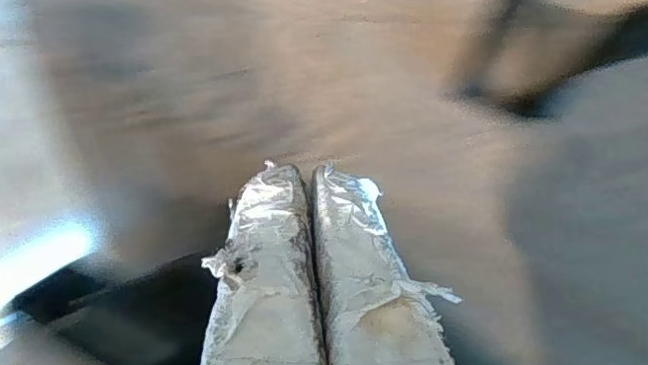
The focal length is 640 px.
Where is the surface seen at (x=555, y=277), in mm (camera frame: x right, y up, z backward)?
(163, -69, -470)

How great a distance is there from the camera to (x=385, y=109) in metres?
0.48

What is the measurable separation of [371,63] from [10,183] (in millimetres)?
705

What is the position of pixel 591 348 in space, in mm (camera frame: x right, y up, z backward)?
(195, -123, -486)

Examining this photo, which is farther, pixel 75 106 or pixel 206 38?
pixel 75 106

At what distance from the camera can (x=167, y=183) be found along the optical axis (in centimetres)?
69.1

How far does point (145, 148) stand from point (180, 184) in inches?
2.16

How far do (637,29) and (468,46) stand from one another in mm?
95

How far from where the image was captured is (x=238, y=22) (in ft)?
1.68

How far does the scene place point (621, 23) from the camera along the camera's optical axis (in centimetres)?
36.1

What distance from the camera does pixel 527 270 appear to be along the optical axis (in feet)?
1.58

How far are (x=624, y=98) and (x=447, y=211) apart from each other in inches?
5.97

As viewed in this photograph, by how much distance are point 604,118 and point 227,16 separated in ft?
0.94

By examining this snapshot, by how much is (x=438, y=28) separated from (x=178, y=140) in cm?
31.4

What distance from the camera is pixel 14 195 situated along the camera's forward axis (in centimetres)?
95.1

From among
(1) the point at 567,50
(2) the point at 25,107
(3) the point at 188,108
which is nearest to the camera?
(1) the point at 567,50

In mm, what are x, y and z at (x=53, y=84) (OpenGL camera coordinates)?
(-313, 114, -716)

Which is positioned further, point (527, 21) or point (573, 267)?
point (573, 267)

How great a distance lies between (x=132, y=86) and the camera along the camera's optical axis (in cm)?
63.5

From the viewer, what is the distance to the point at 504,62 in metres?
0.41

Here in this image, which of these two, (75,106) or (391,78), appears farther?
(75,106)

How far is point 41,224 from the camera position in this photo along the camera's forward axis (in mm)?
952

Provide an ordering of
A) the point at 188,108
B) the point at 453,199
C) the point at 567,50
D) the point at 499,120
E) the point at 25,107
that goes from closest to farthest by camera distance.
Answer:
the point at 567,50 → the point at 499,120 → the point at 453,199 → the point at 188,108 → the point at 25,107
